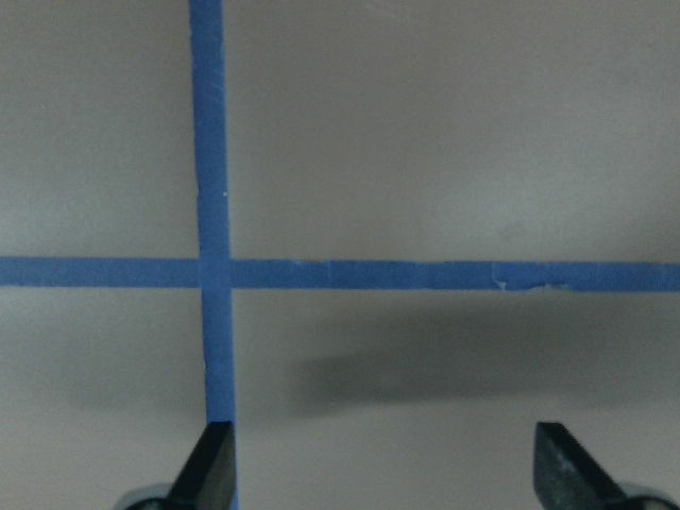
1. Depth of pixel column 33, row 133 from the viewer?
Roughly 16.5 centimetres
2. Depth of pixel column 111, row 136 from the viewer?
Roughly 16.6 centimetres
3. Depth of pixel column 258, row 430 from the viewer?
Roughly 18.3 centimetres
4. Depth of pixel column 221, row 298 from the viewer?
Roughly 17.2 centimetres
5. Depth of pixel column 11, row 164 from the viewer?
Roughly 16.7 centimetres
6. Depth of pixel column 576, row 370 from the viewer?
Roughly 18.4 centimetres
